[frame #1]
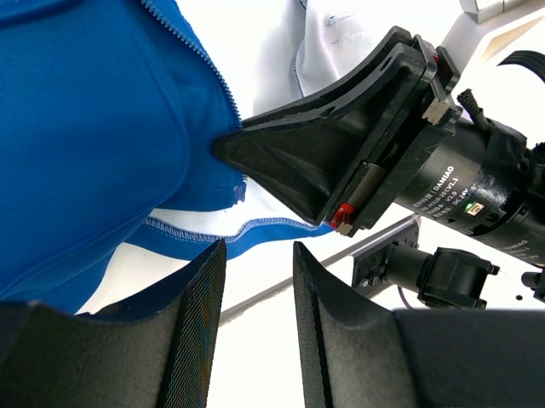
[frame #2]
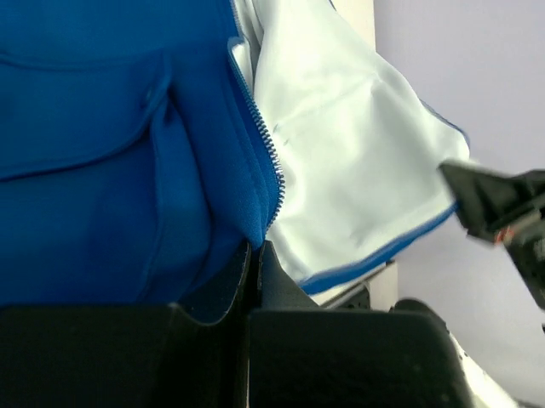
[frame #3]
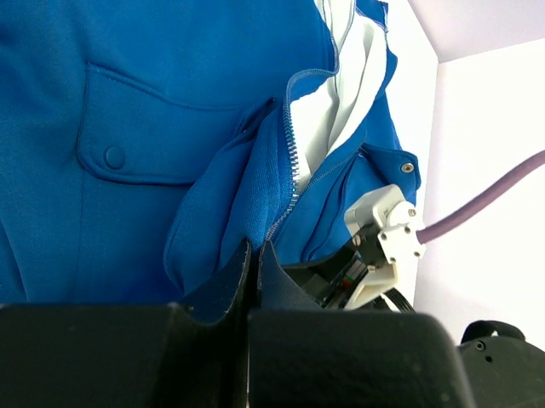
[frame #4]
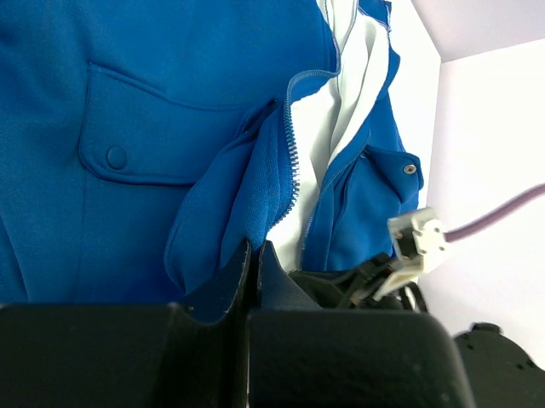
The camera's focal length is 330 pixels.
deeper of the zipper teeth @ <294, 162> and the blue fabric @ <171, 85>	blue fabric
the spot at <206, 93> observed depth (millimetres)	251
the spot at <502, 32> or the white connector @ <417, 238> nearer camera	white connector @ <417, 238>
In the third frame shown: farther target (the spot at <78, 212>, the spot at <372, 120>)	spot at <372, 120>
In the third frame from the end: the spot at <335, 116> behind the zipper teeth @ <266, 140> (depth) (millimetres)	251
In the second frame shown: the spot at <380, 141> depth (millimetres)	421
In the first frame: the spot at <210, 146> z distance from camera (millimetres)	199
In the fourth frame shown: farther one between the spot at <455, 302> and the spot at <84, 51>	spot at <455, 302>
